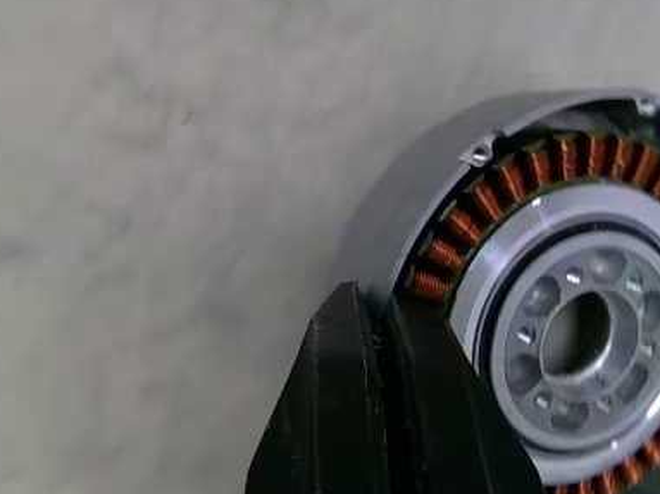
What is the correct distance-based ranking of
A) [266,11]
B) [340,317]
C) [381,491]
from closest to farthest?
1. [381,491]
2. [340,317]
3. [266,11]

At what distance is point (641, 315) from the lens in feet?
0.378

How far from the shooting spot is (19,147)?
4.36 inches

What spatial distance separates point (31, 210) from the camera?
0.368 feet

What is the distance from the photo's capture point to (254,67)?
0.122 metres

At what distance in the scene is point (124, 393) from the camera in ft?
0.392

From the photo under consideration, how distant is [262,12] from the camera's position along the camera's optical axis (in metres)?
0.122

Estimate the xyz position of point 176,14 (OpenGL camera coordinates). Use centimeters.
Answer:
(-2.7, 4.1, -11.7)

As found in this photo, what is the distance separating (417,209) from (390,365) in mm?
27

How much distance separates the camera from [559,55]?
142 mm

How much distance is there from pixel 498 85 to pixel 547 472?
74 millimetres

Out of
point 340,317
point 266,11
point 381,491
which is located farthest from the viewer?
point 266,11

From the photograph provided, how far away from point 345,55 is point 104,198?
5.2 cm

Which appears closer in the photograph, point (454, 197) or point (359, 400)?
point (359, 400)

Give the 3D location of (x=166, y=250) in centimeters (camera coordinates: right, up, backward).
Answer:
(-2.9, -0.1, -12.0)

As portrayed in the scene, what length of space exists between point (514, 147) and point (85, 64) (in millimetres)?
73

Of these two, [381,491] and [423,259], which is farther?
[423,259]

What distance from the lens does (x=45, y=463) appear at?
0.116 metres

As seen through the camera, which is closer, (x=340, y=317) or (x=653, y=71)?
(x=340, y=317)

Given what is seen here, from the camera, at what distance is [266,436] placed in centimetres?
7.1

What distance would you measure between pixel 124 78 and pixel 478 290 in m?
0.069

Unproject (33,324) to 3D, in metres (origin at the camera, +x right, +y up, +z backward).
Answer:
(-0.050, -0.013, -0.114)
